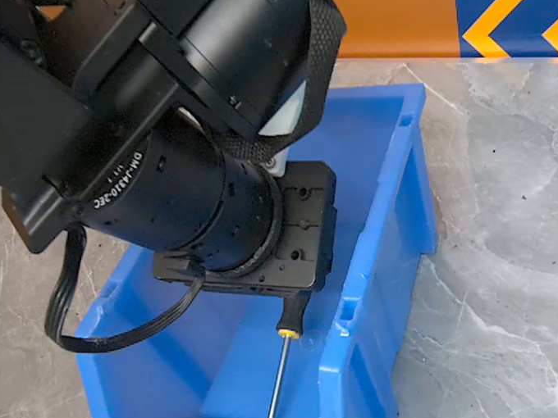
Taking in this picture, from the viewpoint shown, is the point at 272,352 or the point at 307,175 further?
the point at 272,352

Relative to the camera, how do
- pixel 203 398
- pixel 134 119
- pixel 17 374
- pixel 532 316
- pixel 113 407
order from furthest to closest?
pixel 17 374, pixel 203 398, pixel 532 316, pixel 113 407, pixel 134 119

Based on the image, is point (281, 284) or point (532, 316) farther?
point (532, 316)

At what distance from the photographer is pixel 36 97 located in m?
0.180

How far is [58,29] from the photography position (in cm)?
21.7

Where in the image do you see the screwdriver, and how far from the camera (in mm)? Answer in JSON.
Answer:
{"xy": [276, 384], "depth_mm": 364}

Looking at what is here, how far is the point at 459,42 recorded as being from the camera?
601 millimetres

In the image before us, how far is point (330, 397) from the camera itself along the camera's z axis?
0.240 meters

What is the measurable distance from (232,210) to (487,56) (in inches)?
17.47

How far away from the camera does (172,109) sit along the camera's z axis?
0.712ft

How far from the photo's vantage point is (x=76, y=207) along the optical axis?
217 millimetres

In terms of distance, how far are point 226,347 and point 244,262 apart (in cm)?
14.3

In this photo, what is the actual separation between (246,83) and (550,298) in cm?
25.3

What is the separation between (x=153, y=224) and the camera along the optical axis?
23.0 centimetres

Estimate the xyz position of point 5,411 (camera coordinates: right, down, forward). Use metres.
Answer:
(-0.204, 0.149, 0.454)

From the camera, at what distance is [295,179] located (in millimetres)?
305

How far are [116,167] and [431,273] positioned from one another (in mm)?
254

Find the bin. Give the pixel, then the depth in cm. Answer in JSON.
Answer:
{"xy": [340, 341], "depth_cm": 24.6}

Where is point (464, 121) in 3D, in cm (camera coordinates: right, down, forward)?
(17.3, -7.5, 50.1)
